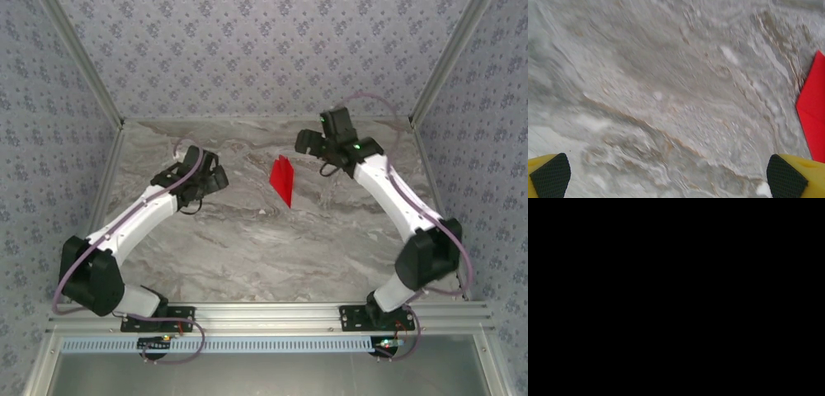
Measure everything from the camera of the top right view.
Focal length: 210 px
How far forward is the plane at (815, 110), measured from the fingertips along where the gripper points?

About 7.2 in along the axis.

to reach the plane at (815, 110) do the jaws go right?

yep

